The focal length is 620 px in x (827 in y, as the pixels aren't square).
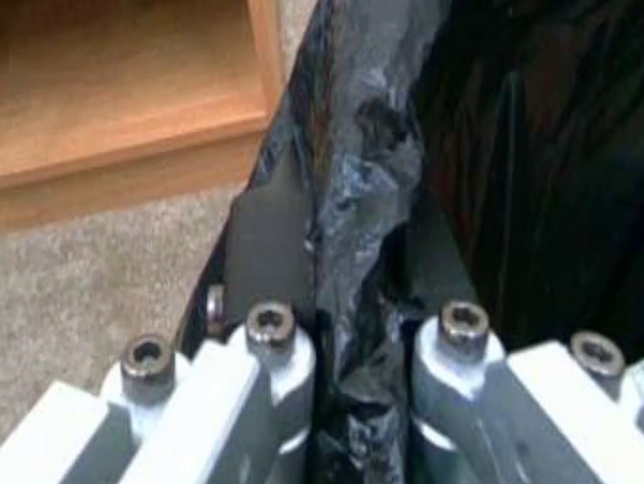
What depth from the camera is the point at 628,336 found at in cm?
23.8

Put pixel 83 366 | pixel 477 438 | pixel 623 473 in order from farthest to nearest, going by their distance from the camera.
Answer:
pixel 83 366
pixel 477 438
pixel 623 473

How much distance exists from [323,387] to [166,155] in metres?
0.52

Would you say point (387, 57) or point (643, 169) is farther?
point (643, 169)

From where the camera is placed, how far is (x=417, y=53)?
0.11 metres

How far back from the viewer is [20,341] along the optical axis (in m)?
0.54

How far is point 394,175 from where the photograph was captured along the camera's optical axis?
0.10m

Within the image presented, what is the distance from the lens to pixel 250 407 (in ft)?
0.26

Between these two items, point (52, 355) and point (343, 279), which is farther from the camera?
point (52, 355)

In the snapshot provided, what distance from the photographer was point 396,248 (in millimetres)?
98

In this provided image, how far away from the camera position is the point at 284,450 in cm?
9.0

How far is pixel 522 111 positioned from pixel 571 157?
25 mm

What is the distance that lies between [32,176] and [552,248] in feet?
1.66

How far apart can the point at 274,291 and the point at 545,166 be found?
14.4 cm

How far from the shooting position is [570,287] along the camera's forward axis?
0.770 feet

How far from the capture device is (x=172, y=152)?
23.05 inches

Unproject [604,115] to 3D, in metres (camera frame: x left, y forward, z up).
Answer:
(-0.093, 0.209, 0.032)

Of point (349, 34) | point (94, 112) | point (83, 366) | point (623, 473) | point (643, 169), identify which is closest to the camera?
point (623, 473)

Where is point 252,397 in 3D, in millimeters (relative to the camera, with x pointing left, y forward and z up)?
(9, 80, -15)

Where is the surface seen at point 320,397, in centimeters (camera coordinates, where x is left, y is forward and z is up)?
(0.0, 9.2, -1.7)

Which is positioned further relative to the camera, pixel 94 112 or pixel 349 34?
pixel 94 112

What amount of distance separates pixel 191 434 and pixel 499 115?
0.15 meters

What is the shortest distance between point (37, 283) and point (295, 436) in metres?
0.56
